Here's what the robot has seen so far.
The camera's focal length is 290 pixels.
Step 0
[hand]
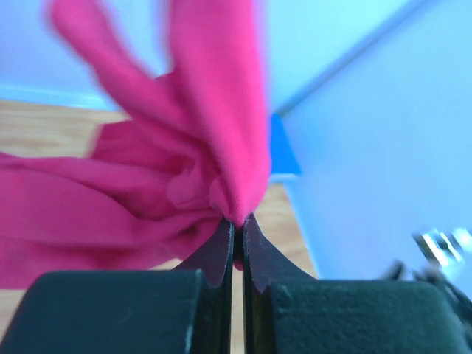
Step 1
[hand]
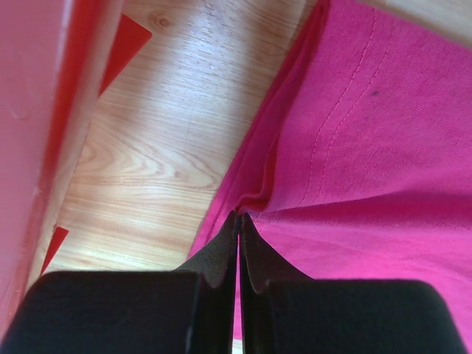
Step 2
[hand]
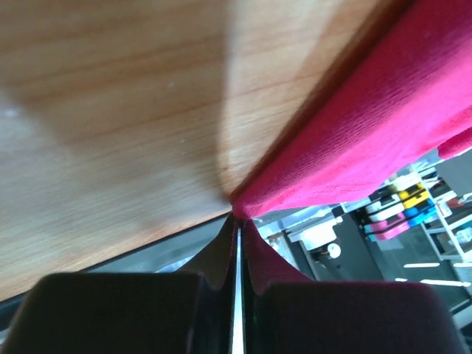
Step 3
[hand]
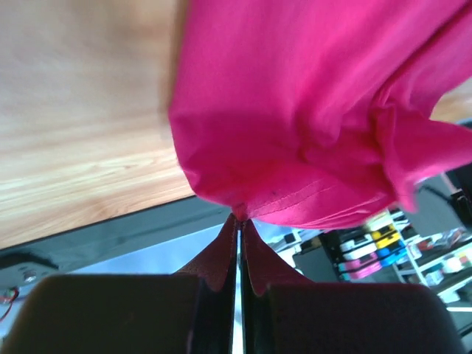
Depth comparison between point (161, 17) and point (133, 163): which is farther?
point (133, 163)
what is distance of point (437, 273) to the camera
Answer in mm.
3476 millimeters
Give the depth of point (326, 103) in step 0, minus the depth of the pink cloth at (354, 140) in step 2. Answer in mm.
839 millimeters
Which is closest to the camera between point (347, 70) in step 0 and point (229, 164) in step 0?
point (229, 164) in step 0
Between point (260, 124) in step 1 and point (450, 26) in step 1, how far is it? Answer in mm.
71 millimeters
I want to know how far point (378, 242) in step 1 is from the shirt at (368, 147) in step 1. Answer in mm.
73 millimeters
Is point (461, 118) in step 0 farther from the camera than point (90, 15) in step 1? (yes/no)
yes
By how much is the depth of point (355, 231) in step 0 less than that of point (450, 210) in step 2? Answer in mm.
2537 millimeters
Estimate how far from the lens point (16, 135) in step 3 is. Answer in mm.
113 millimeters
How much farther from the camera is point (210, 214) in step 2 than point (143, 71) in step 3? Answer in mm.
39 millimeters
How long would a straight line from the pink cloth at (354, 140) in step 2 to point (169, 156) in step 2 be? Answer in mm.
49 millimeters
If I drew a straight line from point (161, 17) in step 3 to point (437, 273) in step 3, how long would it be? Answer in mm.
4337 millimeters
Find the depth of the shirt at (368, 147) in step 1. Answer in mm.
121 millimeters
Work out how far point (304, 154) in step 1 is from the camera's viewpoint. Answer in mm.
126 millimeters
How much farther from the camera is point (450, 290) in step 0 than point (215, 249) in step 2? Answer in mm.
270 millimeters
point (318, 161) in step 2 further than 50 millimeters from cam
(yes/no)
yes
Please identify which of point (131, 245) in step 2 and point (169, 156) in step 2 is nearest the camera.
point (169, 156) in step 2
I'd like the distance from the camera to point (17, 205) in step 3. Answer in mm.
162 millimeters
